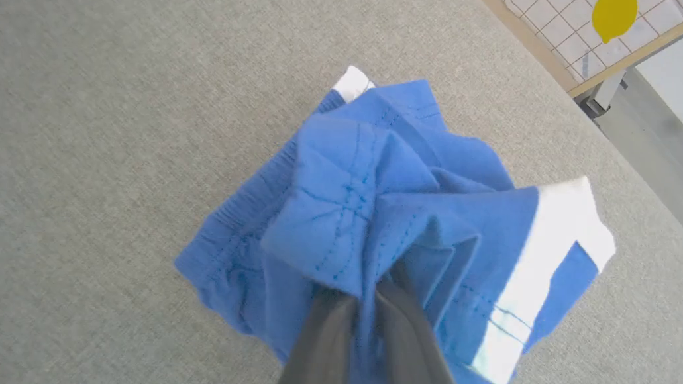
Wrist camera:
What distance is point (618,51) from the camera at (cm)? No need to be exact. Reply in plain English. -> From the viewpoint of this photo, point (618,51) is 60 centimeters away.
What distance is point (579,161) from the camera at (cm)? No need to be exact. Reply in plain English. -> From the viewpoint of this photo, point (579,161) is 25 centimeters away.
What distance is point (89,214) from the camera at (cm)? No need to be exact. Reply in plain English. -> From the viewpoint of this photo, point (89,214) is 16 centimeters away.
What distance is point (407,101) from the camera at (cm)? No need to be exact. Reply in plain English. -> From the viewpoint of this photo, point (407,101) is 16 centimeters away.
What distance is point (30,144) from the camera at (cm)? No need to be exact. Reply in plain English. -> From the viewpoint of this photo, point (30,144) is 16 centimeters away.
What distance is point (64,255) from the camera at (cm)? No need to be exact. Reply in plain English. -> From the viewpoint of this photo, point (64,255) is 15 centimeters away.
